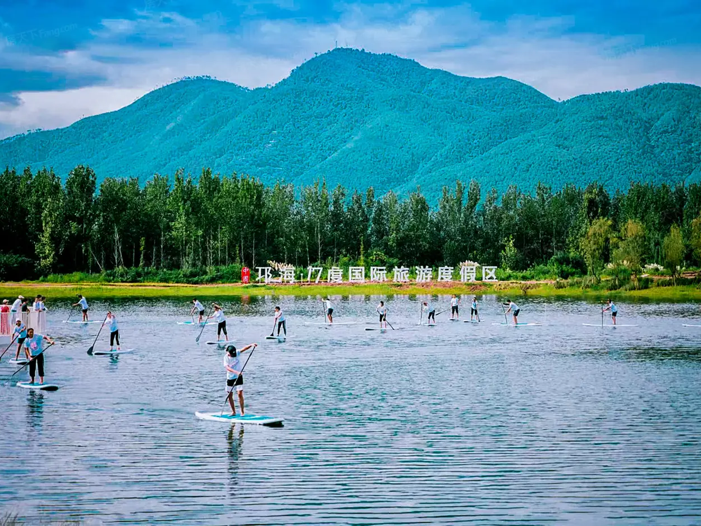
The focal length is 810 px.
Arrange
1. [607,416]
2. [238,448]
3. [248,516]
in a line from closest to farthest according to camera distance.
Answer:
[248,516]
[238,448]
[607,416]

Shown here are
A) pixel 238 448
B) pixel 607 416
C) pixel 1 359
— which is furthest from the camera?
pixel 1 359

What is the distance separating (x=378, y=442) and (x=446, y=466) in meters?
2.95

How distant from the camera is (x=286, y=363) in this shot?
128ft

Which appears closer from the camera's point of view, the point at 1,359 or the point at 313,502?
the point at 313,502

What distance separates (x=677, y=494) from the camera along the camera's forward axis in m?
17.4

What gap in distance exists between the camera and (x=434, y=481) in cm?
1852

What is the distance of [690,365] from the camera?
3829 centimetres

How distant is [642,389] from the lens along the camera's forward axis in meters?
31.3

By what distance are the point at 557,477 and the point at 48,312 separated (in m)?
61.4

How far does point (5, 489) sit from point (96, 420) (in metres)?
7.56

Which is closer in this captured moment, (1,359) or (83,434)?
(83,434)

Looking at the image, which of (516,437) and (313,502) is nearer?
(313,502)

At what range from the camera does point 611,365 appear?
127 ft

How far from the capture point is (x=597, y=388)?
31698mm

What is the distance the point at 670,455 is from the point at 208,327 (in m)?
41.1

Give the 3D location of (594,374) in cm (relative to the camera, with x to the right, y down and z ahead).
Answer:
(1068, 488, 3562)

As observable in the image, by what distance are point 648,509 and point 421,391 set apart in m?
15.1

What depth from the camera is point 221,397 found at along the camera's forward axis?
2927 centimetres

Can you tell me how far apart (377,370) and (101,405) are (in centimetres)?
1374

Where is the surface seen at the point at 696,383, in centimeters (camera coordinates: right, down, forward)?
(1390, 484, 3273)

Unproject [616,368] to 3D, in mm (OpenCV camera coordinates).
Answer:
(12218, 4865, 37409)

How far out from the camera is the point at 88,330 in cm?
5607
